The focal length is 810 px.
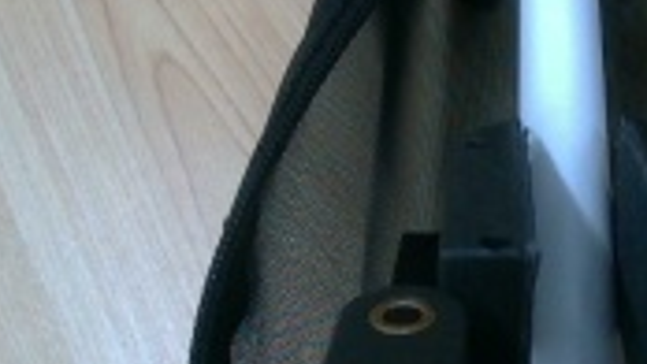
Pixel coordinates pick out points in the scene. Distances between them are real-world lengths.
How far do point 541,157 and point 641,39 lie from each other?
100mm

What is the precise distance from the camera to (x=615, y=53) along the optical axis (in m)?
0.183

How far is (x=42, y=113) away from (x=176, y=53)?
0.035 m

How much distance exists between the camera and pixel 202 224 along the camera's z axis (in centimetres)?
19.5

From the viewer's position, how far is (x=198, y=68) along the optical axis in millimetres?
210

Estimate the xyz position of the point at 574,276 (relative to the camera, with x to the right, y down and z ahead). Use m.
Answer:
(0.029, 0.011, 0.091)

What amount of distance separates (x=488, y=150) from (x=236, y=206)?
0.032 metres

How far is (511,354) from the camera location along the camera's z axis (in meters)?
0.076

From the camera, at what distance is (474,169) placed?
9.0cm

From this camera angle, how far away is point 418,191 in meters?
0.183

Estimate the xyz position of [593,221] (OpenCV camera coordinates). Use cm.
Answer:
(3.2, 0.5, 9.4)

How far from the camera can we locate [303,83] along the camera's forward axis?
108 mm

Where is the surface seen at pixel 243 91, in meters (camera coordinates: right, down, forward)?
(-0.018, -0.022, 0.204)

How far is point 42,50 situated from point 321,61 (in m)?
0.135

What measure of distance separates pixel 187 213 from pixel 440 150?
60 millimetres

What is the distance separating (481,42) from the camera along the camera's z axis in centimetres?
19.3

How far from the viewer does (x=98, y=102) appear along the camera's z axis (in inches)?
8.39

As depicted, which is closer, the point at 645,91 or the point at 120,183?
the point at 645,91
